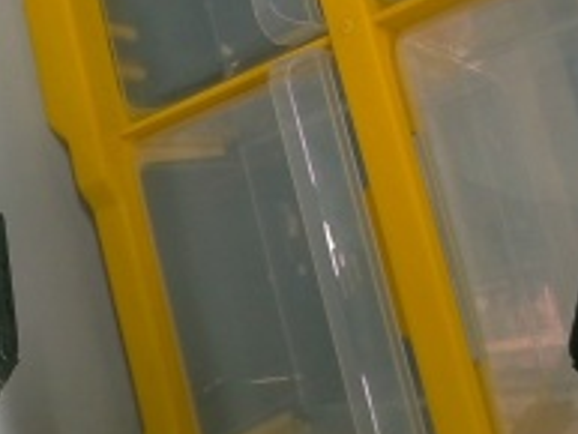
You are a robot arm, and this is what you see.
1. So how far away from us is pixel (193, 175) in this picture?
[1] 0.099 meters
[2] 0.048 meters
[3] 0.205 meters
3
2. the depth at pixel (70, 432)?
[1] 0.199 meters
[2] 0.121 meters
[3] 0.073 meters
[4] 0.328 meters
1
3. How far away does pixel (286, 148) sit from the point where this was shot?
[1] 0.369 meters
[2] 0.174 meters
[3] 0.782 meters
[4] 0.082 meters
2
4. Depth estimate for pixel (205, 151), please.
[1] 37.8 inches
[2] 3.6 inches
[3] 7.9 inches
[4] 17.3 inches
3
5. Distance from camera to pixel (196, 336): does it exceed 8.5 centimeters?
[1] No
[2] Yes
2
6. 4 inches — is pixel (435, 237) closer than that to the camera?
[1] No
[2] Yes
1
